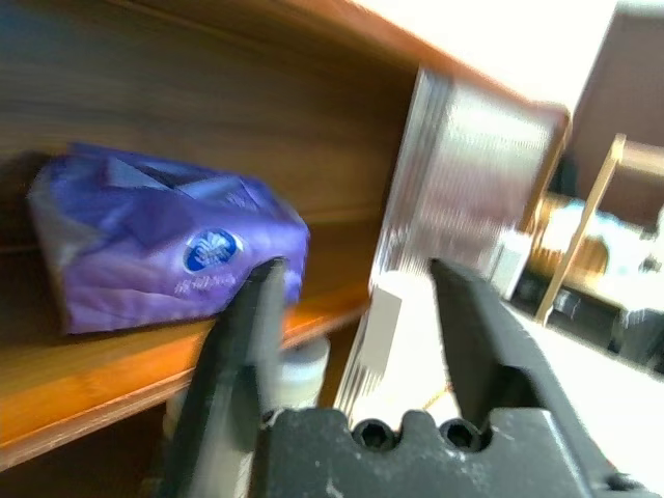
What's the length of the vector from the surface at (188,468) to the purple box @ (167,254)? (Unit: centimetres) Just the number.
11.4
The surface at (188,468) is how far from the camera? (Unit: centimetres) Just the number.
6.4
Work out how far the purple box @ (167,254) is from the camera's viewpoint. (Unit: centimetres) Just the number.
16.4
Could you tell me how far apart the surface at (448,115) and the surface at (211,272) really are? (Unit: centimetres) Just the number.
14.0
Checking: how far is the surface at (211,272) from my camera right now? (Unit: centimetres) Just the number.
18.0
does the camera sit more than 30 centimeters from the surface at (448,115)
Nope
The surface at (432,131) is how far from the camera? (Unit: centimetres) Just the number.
20.3
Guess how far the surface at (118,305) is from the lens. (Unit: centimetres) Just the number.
16.3
